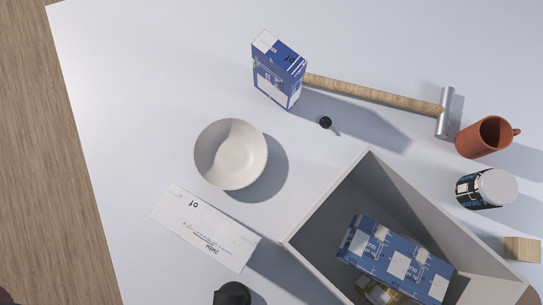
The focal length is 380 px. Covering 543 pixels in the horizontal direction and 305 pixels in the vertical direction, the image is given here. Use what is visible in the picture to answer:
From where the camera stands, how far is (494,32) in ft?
2.880

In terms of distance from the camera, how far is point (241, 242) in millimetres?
569

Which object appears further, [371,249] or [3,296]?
[371,249]

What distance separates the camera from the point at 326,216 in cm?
77.9

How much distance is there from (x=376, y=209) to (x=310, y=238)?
0.148 m

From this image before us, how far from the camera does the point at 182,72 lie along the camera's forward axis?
2.769ft

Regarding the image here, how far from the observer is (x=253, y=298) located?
74.6 centimetres

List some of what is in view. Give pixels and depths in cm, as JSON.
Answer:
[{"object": "block", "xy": [522, 249], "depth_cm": 73.2}, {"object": "box", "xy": [206, 228], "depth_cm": 57.3}, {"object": "key", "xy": [328, 124], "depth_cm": 82.0}, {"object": "hammer", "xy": [393, 99], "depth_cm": 81.3}]

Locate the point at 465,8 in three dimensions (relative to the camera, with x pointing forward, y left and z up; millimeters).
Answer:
(890, -449, 333)

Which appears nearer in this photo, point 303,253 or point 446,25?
point 303,253

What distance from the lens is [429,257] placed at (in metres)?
0.644

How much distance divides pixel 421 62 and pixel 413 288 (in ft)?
1.622

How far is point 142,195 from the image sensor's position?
785 mm

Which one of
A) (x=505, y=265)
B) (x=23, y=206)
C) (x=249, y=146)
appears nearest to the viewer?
(x=505, y=265)

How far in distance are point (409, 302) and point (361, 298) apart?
0.306 feet

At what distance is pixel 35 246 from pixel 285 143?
4.220 ft

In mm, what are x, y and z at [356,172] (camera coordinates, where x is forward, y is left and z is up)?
(725, -159, -37)

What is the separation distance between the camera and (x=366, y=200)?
78.8 centimetres
